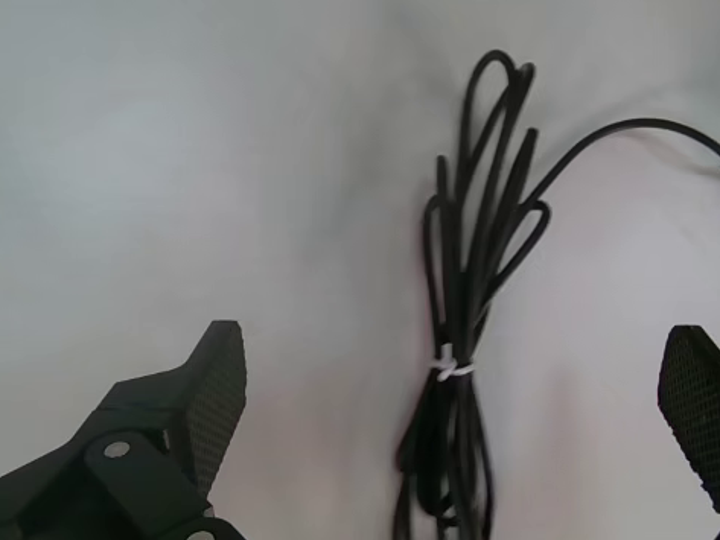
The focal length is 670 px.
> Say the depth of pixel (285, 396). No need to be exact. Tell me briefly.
20 centimeters, roughly.
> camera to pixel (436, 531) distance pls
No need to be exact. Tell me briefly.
I'd say 20 centimeters.
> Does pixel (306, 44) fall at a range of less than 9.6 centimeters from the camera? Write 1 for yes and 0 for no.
0
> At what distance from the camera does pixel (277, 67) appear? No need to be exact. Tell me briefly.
Somewhere near 20 centimeters.
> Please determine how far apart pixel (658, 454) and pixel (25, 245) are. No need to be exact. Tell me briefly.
The distance is about 21 centimeters.
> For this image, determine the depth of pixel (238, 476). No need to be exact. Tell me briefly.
19 centimeters.
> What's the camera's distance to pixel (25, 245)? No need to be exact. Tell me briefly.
Estimated at 19 centimeters.
